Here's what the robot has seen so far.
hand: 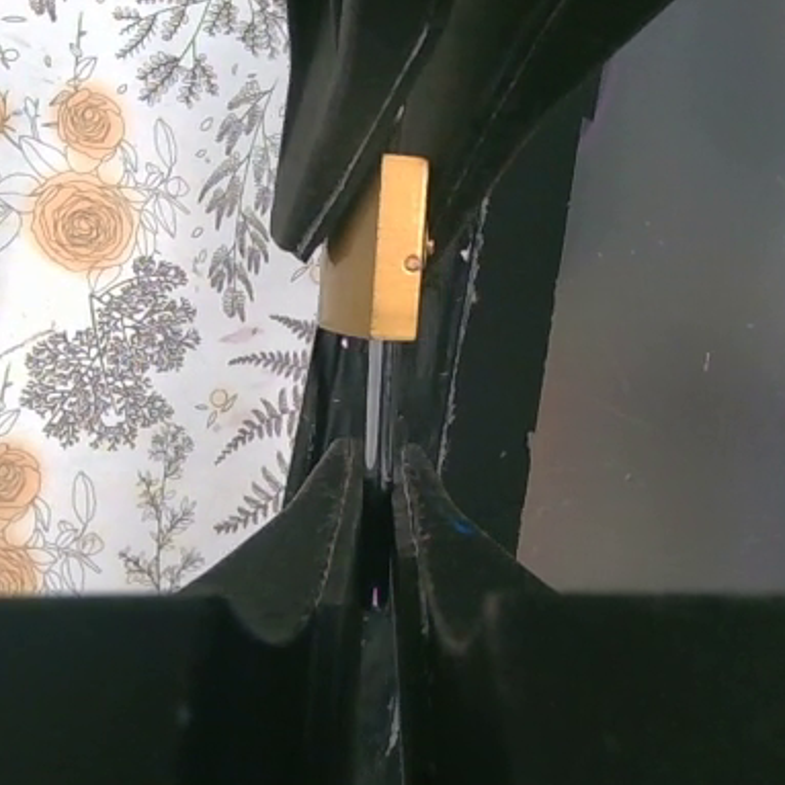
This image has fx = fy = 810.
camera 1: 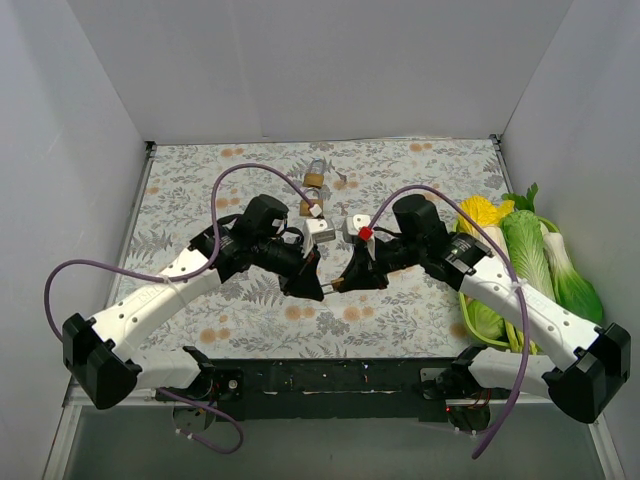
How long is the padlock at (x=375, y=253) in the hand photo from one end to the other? About 2.6 cm.
